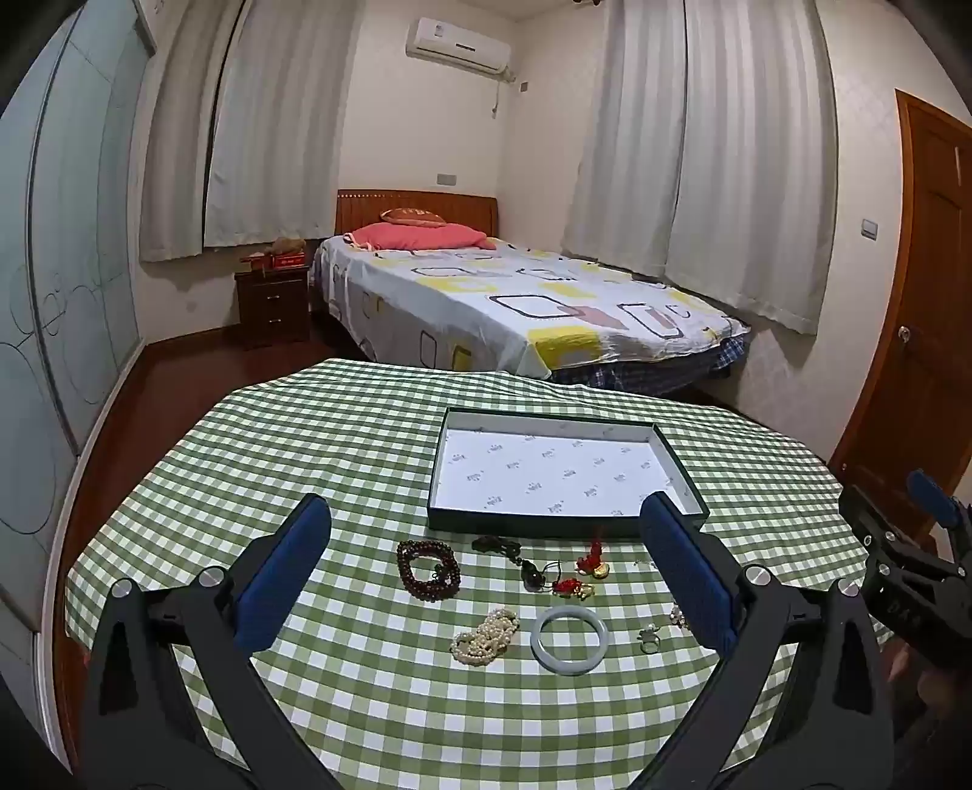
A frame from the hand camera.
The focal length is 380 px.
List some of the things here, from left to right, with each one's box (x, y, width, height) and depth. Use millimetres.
bed: [66, 360, 800, 430]; 216 mm
brown wooden nightstand: [235, 266, 75, 81]; 1935 mm
bed: [312, 190, 437, 205]; 941 mm
red pillow: [344, 222, 152, 29]; 2093 mm
red pillow: [381, 208, 66, 19]; 2234 mm
dark red bead bracelet: [397, 541, 63, 61]; 314 mm
black white shallow box: [428, 408, 282, 132]; 477 mm
pearl bracelet: [450, 609, 69, 57]; 257 mm
black cord necklace: [473, 535, 88, 57]; 328 mm
silver ring: [530, 605, 79, 71]; 253 mm
silver ring: [638, 625, 23, 29]; 268 mm

